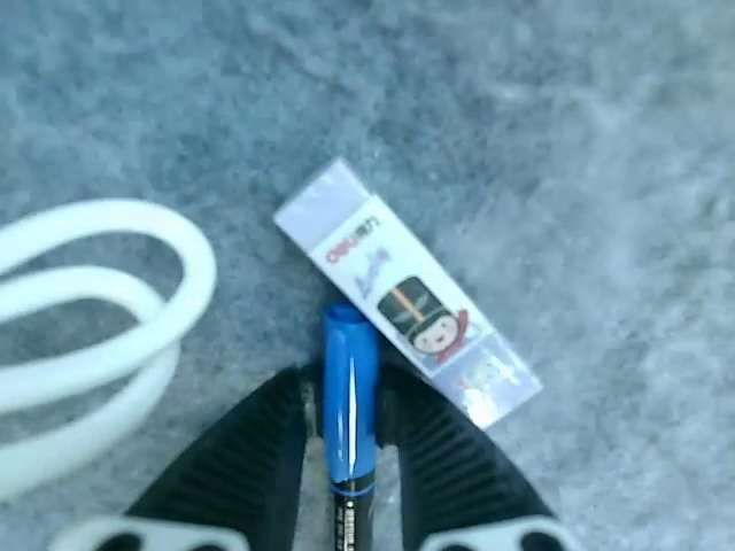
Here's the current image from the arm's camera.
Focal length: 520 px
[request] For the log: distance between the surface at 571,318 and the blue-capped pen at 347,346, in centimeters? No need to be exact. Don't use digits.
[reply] Five centimetres.
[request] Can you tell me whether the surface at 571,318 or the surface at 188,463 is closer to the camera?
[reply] The surface at 188,463.
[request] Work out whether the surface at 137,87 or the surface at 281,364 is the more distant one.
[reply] The surface at 281,364.
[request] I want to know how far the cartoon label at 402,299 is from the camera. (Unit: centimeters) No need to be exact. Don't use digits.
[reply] Ten centimetres.
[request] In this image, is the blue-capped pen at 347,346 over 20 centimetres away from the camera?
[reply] No.
